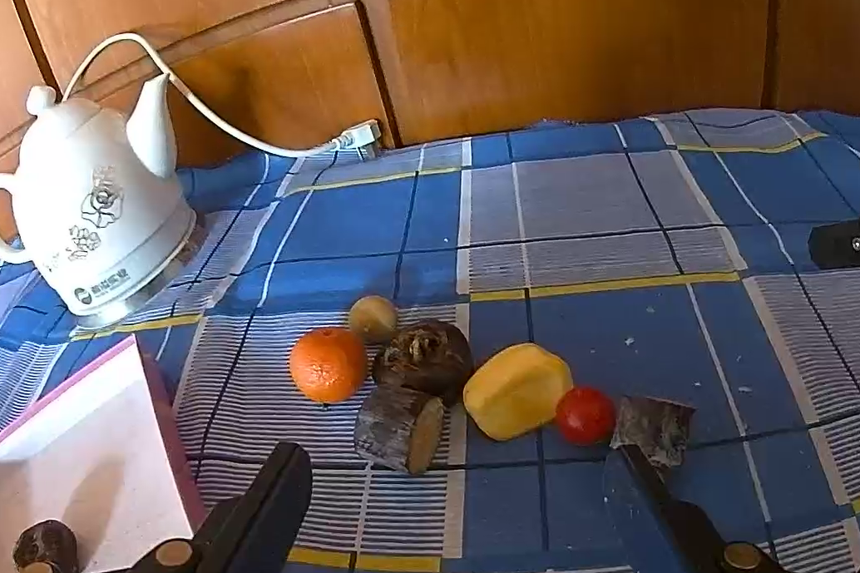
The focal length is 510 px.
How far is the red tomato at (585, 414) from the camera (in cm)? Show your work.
Physical size: about 2.5 cm
Opposite edges: (585, 387), (585, 445)
Size in pixels = 445 - 387 = 58 px
Depth = focal length * physical size / size in pixels = 510 * 2.5 / 58 = 22.0 cm
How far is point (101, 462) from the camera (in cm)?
24.2
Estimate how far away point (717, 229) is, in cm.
30.3
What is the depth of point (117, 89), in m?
0.419
